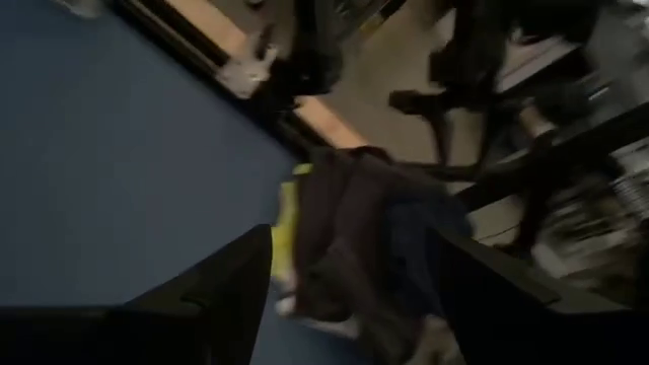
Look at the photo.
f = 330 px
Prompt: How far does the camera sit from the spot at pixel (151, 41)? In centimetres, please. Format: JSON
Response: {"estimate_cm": 46.7}

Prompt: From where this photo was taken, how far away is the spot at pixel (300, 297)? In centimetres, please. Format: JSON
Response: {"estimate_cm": 40.8}

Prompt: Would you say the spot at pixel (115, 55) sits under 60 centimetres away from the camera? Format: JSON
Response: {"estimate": true}

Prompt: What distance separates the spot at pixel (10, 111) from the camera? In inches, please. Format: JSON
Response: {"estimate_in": 12.1}

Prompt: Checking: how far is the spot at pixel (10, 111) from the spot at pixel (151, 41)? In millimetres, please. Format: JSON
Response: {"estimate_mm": 216}

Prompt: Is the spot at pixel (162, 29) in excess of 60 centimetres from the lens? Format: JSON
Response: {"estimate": false}

